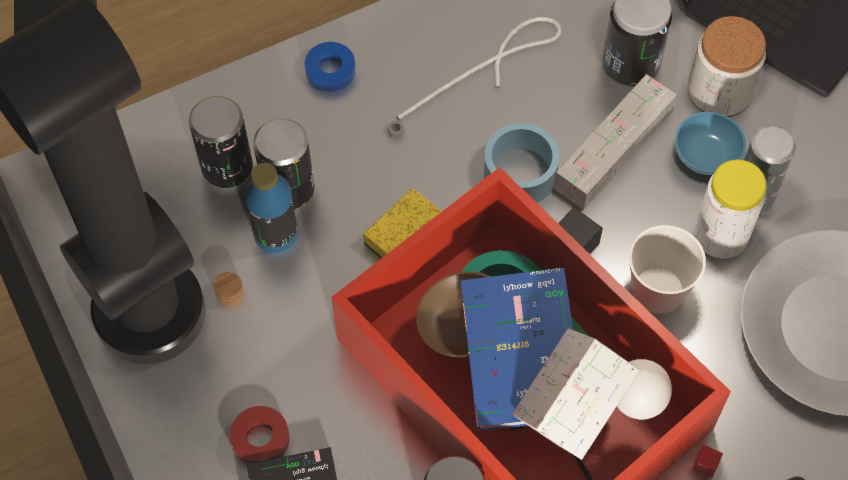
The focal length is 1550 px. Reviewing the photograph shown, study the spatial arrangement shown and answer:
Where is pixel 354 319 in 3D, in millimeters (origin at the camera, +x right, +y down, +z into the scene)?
(-79, 90, 1757)

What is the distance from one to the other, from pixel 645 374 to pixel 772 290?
277 millimetres

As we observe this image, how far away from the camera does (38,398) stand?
8.331 feet

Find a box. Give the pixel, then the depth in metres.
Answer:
(576, 392), 1.646 metres

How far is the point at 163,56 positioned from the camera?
2844 mm

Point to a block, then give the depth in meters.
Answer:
(707, 461), 1.777 meters

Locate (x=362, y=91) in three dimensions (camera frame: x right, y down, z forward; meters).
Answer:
(-0.081, -0.195, 2.038)

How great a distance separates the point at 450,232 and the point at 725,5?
53.4 cm

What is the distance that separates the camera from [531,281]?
1.783 meters

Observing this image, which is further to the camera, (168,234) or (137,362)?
(137,362)

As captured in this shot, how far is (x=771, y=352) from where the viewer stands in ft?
6.071

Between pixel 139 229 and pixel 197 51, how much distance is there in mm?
1255

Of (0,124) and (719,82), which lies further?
(0,124)

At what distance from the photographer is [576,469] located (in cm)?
179.6

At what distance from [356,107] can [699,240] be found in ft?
1.561

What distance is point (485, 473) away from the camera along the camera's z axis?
170.6 cm

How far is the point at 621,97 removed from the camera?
203.1cm

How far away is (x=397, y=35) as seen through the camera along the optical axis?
2.078m

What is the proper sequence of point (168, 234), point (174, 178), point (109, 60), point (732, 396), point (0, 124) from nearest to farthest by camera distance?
point (109, 60) < point (168, 234) < point (732, 396) < point (174, 178) < point (0, 124)
